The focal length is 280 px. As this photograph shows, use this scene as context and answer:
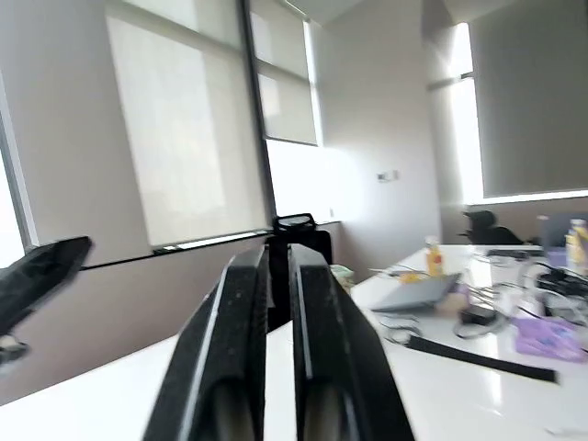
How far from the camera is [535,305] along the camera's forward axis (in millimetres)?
713

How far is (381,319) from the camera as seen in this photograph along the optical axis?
2.838 ft

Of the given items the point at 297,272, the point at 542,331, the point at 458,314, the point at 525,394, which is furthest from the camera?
the point at 458,314

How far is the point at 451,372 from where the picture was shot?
0.59 metres

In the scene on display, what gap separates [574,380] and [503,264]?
0.90 meters

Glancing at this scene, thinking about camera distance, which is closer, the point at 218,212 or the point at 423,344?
the point at 423,344

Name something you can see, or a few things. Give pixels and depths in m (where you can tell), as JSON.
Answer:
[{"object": "black strip", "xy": [482, 359], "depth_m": 0.617}, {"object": "purple box", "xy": [548, 335], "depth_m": 0.602}, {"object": "white table", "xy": [432, 396]}]

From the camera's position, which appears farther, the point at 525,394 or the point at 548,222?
the point at 548,222

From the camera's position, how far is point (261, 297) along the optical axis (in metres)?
0.07

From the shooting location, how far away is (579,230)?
1030 mm

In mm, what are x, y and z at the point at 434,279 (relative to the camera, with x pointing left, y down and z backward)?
(-541, 155, -1013)

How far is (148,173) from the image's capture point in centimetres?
154.4

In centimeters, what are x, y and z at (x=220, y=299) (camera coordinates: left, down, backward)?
(1.5, 1.5, -6.6)

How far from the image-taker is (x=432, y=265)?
3.762 feet

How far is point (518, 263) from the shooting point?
1.27m

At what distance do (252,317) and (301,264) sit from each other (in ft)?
0.07

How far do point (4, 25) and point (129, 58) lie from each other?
0.53 m

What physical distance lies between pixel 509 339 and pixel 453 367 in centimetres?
20.5
